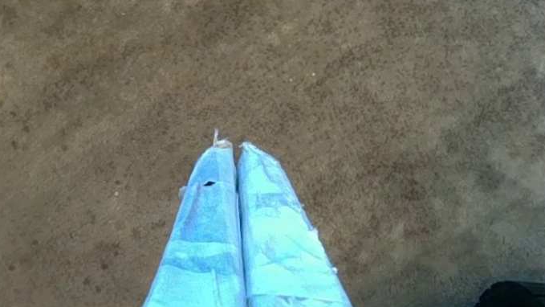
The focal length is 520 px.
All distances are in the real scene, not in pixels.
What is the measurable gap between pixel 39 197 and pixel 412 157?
0.40m

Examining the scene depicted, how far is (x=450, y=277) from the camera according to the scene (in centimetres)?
59.1

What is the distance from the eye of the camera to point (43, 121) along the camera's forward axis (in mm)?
514

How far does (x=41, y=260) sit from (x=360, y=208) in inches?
13.60

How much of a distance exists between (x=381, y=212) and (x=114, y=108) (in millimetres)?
302

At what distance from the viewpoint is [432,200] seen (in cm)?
58.3

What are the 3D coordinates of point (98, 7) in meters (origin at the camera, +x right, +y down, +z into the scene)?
(-0.179, -0.149, 0.519)

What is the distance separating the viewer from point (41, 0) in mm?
510

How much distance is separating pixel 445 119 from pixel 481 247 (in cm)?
14.3

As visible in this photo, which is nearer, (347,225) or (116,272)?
(116,272)

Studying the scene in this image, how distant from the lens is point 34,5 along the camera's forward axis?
509mm

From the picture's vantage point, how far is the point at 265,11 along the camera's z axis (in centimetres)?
54.7

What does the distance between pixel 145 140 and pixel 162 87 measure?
58mm

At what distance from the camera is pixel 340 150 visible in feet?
1.85

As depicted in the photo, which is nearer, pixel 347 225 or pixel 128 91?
pixel 128 91

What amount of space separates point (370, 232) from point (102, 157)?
0.29m

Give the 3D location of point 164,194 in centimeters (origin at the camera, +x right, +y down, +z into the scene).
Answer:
(-11.4, 4.4, 53.7)

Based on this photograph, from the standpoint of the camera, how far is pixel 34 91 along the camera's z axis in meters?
0.51

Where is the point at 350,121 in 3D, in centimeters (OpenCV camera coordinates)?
(7.8, -3.2, 56.6)

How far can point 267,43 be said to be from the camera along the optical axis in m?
0.55
